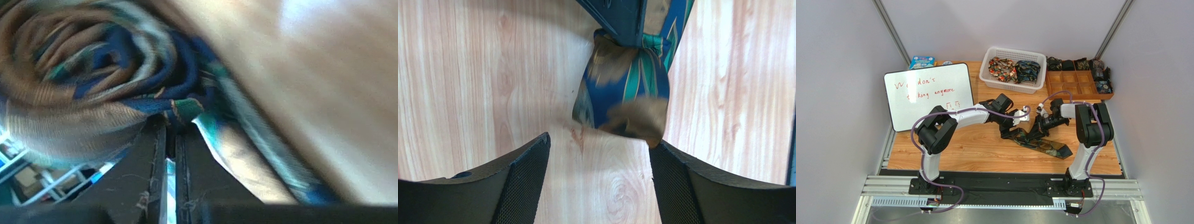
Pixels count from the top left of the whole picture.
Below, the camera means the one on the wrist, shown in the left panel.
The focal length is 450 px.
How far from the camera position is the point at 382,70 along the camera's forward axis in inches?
3.01

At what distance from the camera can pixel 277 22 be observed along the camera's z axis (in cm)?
9.4

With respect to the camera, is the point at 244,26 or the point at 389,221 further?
the point at 244,26

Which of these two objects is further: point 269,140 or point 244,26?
point 269,140

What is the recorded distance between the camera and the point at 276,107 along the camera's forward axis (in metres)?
0.12

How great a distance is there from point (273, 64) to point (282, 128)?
27 mm

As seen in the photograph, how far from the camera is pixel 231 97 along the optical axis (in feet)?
0.44

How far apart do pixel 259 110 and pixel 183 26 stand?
0.04 metres

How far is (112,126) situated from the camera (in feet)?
0.43

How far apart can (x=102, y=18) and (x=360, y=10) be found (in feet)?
0.31

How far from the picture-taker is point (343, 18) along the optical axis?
0.249 feet

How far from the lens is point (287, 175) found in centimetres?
13.4

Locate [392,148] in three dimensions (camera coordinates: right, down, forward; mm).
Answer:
(37, 7, 89)

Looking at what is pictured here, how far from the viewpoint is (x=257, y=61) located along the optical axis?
11.4cm

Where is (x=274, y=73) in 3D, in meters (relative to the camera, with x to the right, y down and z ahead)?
(0.018, -0.010, 0.111)

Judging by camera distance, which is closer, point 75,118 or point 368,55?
point 368,55

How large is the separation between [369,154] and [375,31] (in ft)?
0.11
